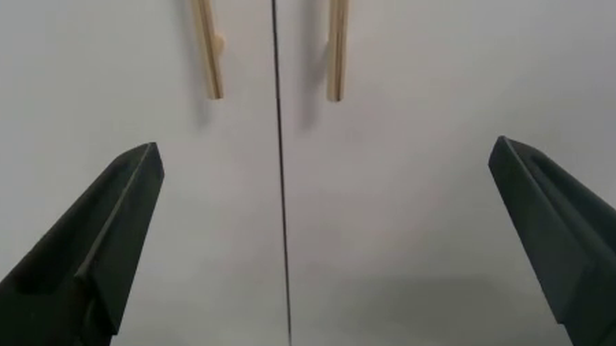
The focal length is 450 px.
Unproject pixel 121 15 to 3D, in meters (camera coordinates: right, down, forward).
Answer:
(-0.109, -0.092, 0.257)

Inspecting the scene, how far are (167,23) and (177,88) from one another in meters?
0.046

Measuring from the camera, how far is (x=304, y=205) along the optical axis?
0.381m

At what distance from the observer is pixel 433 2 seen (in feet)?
0.837

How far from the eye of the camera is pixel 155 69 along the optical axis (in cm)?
28.3

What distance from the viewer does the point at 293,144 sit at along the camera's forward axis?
331mm

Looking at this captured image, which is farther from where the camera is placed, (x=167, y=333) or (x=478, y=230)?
(x=167, y=333)

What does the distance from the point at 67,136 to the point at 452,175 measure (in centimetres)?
29.5

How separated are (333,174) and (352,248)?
0.104 m

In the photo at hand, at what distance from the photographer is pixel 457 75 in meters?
0.292

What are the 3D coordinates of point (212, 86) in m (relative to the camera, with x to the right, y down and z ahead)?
(-0.061, -0.055, 0.282)

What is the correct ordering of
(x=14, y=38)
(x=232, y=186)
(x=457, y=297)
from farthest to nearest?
1. (x=457, y=297)
2. (x=232, y=186)
3. (x=14, y=38)

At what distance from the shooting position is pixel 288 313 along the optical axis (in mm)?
524

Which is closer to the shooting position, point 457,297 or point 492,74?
point 492,74

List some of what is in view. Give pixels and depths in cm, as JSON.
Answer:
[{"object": "pale cabinet doors", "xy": [65, 129], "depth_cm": 31.7}]

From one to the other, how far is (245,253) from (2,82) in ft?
0.806

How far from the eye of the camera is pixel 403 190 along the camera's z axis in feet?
1.215

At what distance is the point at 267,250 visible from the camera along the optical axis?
16.90 inches
